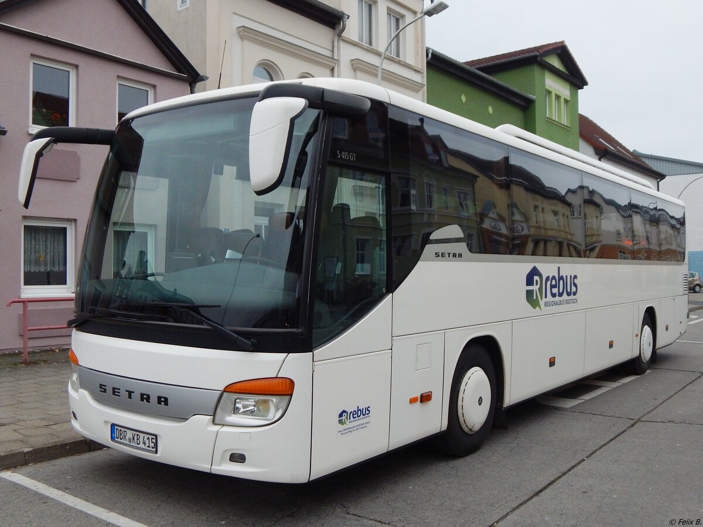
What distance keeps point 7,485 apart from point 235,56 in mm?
13062

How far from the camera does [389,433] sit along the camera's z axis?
509cm

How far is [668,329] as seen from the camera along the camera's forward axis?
12633mm

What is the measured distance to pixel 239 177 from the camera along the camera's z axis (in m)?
4.65

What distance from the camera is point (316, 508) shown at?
4953 mm

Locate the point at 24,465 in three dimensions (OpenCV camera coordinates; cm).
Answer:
(-278, 172, 596)

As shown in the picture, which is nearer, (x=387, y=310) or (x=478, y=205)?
(x=387, y=310)

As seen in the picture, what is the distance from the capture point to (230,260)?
4523mm

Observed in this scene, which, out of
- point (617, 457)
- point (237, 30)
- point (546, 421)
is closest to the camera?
point (617, 457)

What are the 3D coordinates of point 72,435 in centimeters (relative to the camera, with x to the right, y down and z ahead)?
(-260, 160, 651)

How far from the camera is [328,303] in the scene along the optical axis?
4605 mm

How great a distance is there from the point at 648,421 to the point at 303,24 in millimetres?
14232

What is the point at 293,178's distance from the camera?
452 centimetres

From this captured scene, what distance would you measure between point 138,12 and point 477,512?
1266 centimetres

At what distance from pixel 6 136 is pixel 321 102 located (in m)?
9.56

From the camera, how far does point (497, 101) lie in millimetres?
29641

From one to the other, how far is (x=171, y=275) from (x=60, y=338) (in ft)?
29.6

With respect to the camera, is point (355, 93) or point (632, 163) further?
point (632, 163)

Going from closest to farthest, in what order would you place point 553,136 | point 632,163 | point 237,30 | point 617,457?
point 617,457
point 237,30
point 553,136
point 632,163

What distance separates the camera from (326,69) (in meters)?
19.3

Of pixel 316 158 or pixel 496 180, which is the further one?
pixel 496 180

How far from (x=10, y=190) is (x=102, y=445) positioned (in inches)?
288

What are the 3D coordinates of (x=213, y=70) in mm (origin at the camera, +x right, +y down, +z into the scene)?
(-3216, -4500, 16297)
